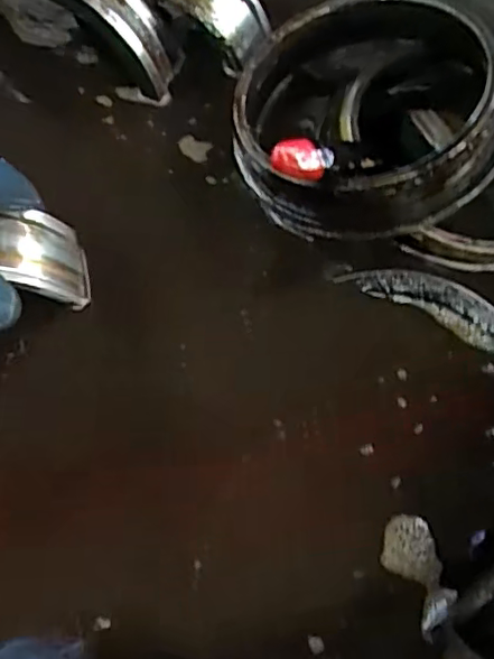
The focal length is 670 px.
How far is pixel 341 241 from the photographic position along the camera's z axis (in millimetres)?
412

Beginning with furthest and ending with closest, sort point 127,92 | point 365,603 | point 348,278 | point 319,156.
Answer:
1. point 127,92
2. point 348,278
3. point 319,156
4. point 365,603

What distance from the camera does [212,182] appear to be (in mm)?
441

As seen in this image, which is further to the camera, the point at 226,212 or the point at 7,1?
the point at 7,1

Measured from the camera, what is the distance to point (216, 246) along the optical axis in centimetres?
43.1

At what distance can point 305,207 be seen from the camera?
40.6 centimetres

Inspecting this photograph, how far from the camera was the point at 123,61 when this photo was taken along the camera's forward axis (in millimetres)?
466

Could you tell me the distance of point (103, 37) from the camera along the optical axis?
1.495ft

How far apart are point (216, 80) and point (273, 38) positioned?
5.3 centimetres

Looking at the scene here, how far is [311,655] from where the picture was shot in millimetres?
315

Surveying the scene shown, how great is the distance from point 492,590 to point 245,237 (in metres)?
0.242

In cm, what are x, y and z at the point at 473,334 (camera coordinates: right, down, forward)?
(13.1, 0.3, 39.3)

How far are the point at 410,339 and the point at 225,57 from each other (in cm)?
23.9

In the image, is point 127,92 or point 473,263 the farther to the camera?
point 127,92

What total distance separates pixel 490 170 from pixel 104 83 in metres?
0.268

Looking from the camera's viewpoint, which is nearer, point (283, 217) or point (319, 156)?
point (319, 156)

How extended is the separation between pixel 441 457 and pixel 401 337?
7.1 cm

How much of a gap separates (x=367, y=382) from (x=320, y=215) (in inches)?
4.04

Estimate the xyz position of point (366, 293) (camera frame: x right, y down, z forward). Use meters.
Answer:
(0.072, -0.022, 0.405)

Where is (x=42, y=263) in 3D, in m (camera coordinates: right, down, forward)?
(-0.114, -0.037, 0.372)

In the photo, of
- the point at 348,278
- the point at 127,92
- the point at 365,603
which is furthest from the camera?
the point at 127,92

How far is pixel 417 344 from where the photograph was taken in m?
0.392

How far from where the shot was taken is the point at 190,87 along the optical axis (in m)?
0.468
